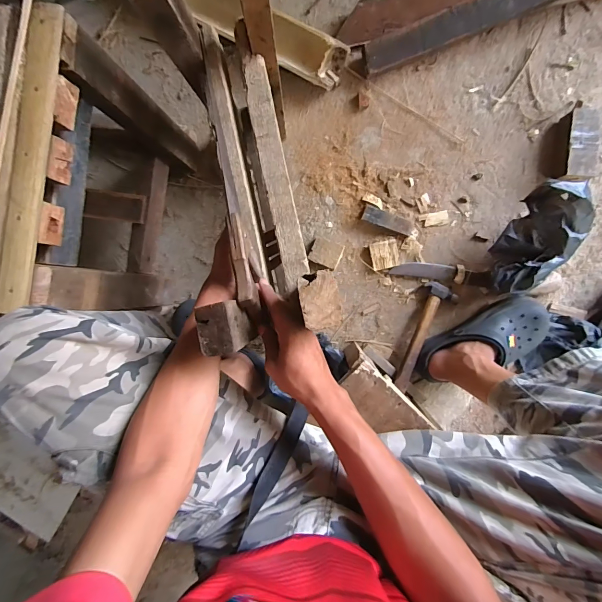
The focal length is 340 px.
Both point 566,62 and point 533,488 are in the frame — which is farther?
point 566,62

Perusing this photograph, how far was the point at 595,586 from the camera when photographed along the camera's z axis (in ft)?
1.041

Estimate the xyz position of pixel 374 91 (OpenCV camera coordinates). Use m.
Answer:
(0.162, -0.465, 0.740)

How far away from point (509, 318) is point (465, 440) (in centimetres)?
34.8

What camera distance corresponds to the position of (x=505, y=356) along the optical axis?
671 mm

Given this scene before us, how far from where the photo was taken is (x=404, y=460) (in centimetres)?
43.7

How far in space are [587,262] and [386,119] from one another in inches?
21.38

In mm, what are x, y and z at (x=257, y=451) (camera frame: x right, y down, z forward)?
(-56, 191, 432)

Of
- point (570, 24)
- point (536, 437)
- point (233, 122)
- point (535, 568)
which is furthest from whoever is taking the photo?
point (570, 24)

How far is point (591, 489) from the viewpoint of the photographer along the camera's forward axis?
0.346m

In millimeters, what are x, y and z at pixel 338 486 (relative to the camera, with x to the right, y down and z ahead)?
(46, 232, 430)

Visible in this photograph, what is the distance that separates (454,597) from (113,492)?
0.320 meters

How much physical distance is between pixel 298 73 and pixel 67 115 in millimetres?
493

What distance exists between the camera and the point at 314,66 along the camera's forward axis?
0.739m

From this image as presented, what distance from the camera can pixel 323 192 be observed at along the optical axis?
30.00 inches

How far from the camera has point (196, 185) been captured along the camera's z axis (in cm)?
77.4

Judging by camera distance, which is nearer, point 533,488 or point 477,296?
point 533,488

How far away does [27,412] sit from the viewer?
328 millimetres

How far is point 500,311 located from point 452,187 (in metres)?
0.284

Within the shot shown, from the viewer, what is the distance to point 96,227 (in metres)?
0.777

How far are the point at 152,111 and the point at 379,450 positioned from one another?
646mm

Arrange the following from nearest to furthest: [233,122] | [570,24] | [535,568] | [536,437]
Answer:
1. [535,568]
2. [536,437]
3. [233,122]
4. [570,24]

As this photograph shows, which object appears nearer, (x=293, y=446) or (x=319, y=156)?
(x=293, y=446)
